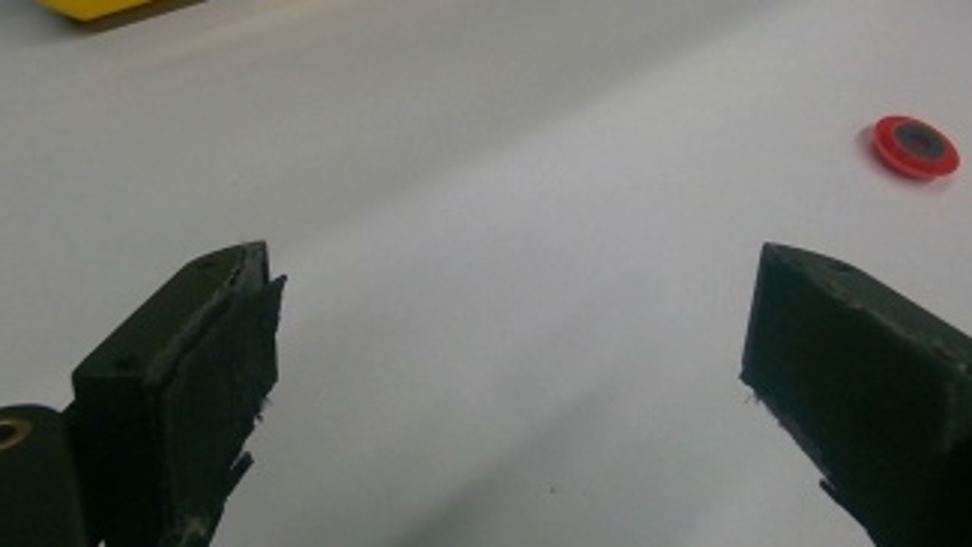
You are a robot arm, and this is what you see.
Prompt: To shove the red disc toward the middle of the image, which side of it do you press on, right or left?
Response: right

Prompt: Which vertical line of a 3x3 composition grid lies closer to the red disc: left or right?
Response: right

